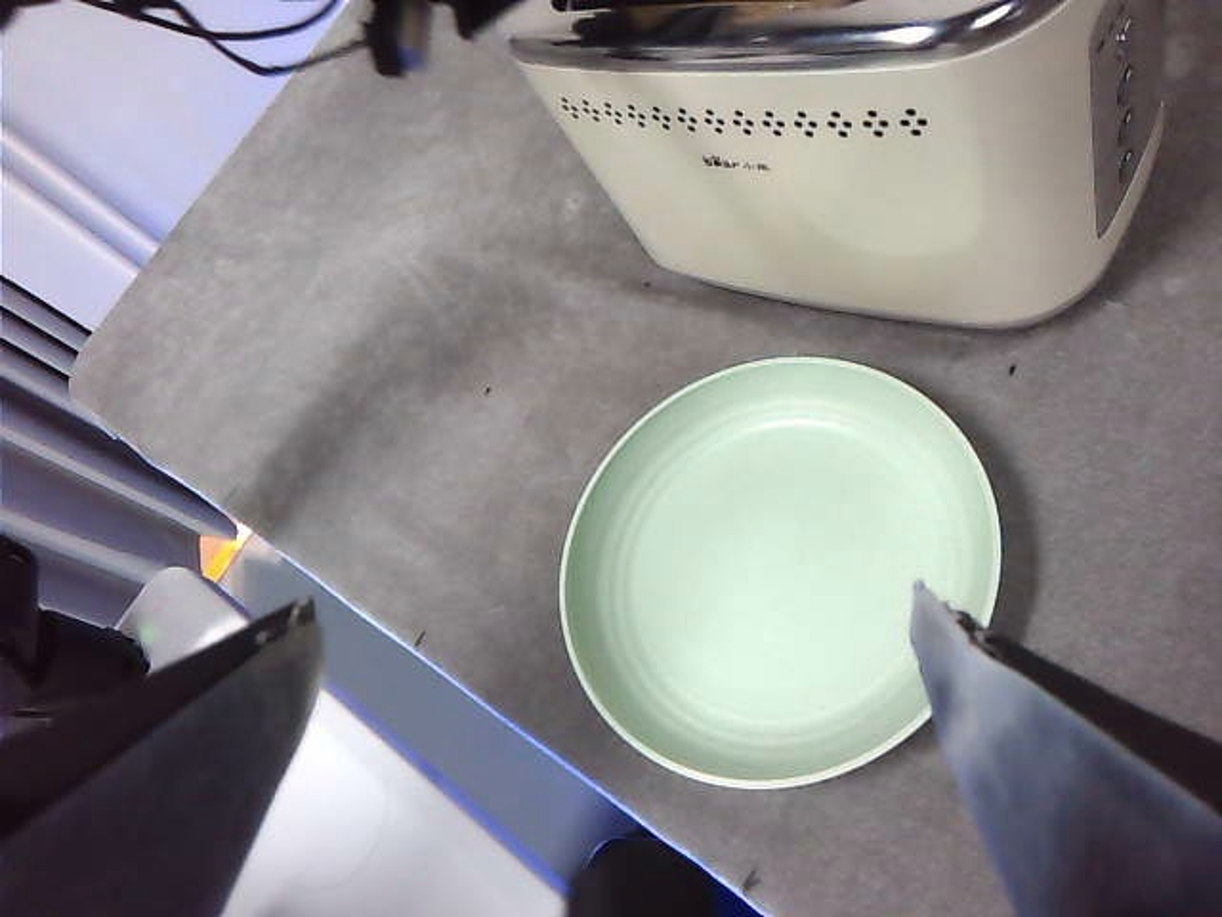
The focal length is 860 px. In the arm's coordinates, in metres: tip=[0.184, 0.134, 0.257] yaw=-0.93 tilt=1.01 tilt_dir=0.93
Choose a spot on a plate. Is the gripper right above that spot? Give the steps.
Plate: pixel (757, 530)
Going straight down, the gripper lands at: (889, 863)
Gap right in the image: about -0.038 m
Gap up in the image: about 0.146 m
Image right, in the arm's axes = (cos(yaw), sin(yaw)) = (cos(-0.93), sin(-0.93)) = (0.598, -0.802)
Image up, in the arm's axes = (-sin(yaw), cos(yaw)) = (0.802, 0.598)
Move = gap right * image right + gap up * image up = -0.038 * (0.598, -0.802) + 0.146 * (0.802, 0.598) = (0.094, 0.118) m
Target = tip + move = (0.184, 0.134) + (0.094, 0.118) = (0.278, 0.252) m
Length of the move = sqrt(0.094^2 + 0.118^2) = 0.151 m
Lined up (within 0.02 m)? 0.151 >= 0.02, so no
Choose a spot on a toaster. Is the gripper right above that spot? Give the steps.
Toaster: pixel (923, 161)
Going straight down, the gripper lands at: (889, 863)
Gap right in the image: about 0.066 m
Gap up in the image: about 0.209 m
Image right, in the arm's axes = (cos(yaw), sin(yaw)) = (cos(-0.93), sin(-0.93)) = (0.598, -0.802)
Image up, in the arm's axes = (-sin(yaw), cos(yaw)) = (0.802, 0.598)
Move = gap right * image right + gap up * image up = 0.066 * (0.598, -0.802) + 0.209 * (0.802, 0.598) = (0.207, 0.072) m
Target = tip + move = (0.184, 0.134) + (0.207, 0.072) = (0.391, 0.206) m
Length of the move = sqrt(0.207^2 + 0.072^2) = 0.219 m
Lined up (within 0.02 m)? 0.219 >= 0.02, so no
